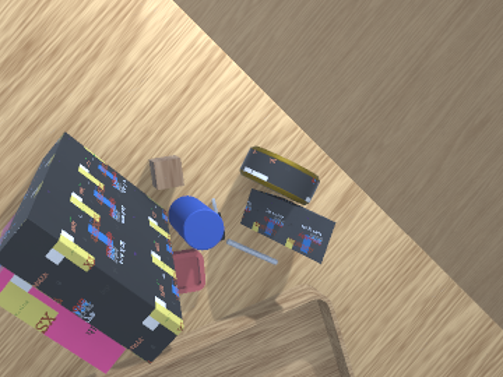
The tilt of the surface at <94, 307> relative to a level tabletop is 12°.
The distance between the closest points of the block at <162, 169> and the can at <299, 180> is 6.3 centimeters.
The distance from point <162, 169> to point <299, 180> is 14.5 centimeters.
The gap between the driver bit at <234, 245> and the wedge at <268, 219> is 2.2 centimeters.
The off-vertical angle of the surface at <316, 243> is 16°.
